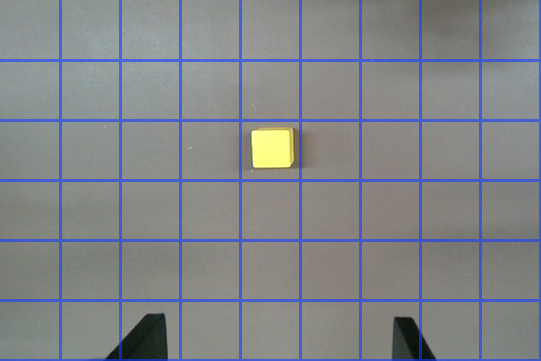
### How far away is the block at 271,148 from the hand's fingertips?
360 mm

